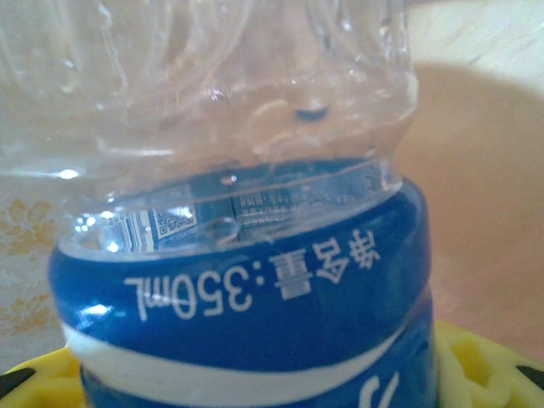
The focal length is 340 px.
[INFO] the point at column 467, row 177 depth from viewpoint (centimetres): 22.9
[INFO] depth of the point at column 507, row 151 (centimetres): 19.4
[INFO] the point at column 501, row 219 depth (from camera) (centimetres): 23.2
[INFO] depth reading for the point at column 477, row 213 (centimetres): 24.5
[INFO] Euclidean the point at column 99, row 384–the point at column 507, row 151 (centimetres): 22.6
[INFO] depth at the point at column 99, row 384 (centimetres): 6.0
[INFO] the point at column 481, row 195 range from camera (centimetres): 23.2
